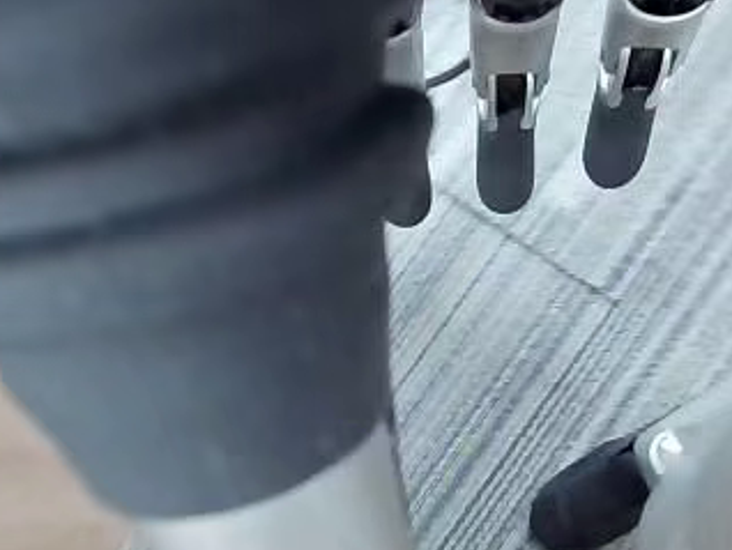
**For this image, determine the depth of the spot at (668, 373). [cm]**
roughly 54.1 cm

**Which of these is closer to the viewer: the spot at (461, 491) or the spot at (309, 516)?**
the spot at (309, 516)

**please estimate depth for the spot at (206, 514)
[cm]**
roughly 7.5 cm

**How much distance separates the camera from the spot at (355, 47) in cm?**
roughly 5.3 cm

**From this vantage point, how far off is the spot at (650, 325) in cm?**
roughly 55.8 cm

**distance from camera to the spot at (217, 399) in cm?**
roughly 6.5 cm

**How far apart are the spot at (461, 491) and the spot at (309, 516) in real space, point to point in cm?**
roughly 51.1 cm

**Can you measure the spot at (217, 399) to the spot at (650, 325) in cm?**
roughly 55.3 cm

